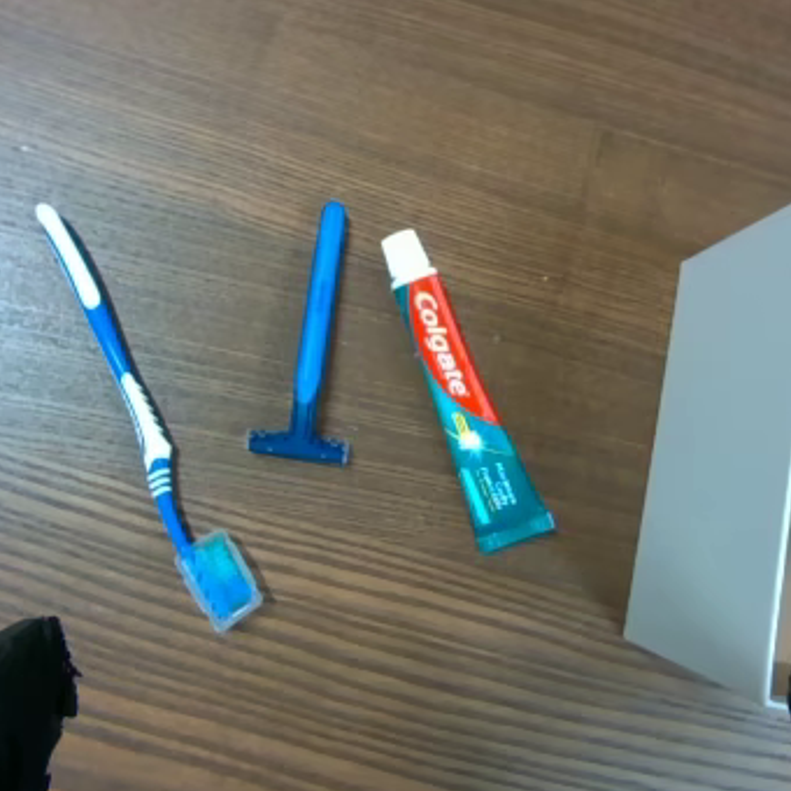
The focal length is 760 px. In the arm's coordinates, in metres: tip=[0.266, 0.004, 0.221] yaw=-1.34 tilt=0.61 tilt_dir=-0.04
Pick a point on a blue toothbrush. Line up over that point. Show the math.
Blue toothbrush: pixel (208, 559)
Where the gripper would land: (328, 538)
Error right in the picture ~ -0.049 m
Error up in the picture ~ -0.008 m
Picture right, in the arm's axes = (cos(yaw), sin(yaw)) = (cos(-1.34), sin(-1.34)) = (0.229, -0.973)
Picture up, in the arm's axes = (-sin(yaw), cos(yaw)) = (0.973, 0.229)
Move = error right * picture right + error up * picture up = -0.049 * (0.229, -0.973) + (-0.008) * (0.973, 0.229) = (-0.019, 0.046) m
Goal = tip + move = (0.266, 0.004) + (-0.019, 0.046) = (0.247, 0.050) m
Length of the move = sqrt((-0.019)**2 + 0.046**2) = 0.050 m
Lined up before moving (within 0.02 m)? 0.050 >= 0.02, so no
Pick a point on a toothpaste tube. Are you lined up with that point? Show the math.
Toothpaste tube: pixel (508, 512)
Where the gripper would land: (328, 538)
Error right in the picture ~ 0.076 m
Error up in the picture ~ 0.011 m
Picture right, in the arm's axes = (cos(yaw), sin(yaw)) = (cos(-1.34), sin(-1.34)) = (0.229, -0.973)
Picture up, in the arm's axes = (-sin(yaw), cos(yaw)) = (0.973, 0.229)
Move = error right * picture right + error up * picture up = 0.076 * (0.229, -0.973) + 0.011 * (0.973, 0.229) = (0.028, -0.071) m
Goal = tip + move = (0.266, 0.004) + (0.028, -0.071) = (0.294, -0.067) m
Length of the move = sqrt(0.028**2 + (-0.071)**2) = 0.076 m
Lined up (within 0.02 m)? 0.076 >= 0.02, so no
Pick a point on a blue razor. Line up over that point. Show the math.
Blue razor: pixel (301, 445)
Where the gripper would land: (328, 538)
Error right in the picture ~ -0.013 m
Error up in the picture ~ 0.039 m
Picture right, in the arm's axes = (cos(yaw), sin(yaw)) = (cos(-1.34), sin(-1.34)) = (0.229, -0.973)
Picture up, in the arm's axes = (-sin(yaw), cos(yaw)) = (0.973, 0.229)
Move = error right * picture right + error up * picture up = -0.013 * (0.229, -0.973) + 0.039 * (0.973, 0.229) = (0.035, 0.022) m
Goal = tip + move = (0.266, 0.004) + (0.035, 0.022) = (0.301, 0.026) m
Length of the move = sqrt(0.035**2 + 0.022**2) = 0.041 m
Lined up before moving (within 0.02 m)? 0.041 >= 0.02, so no
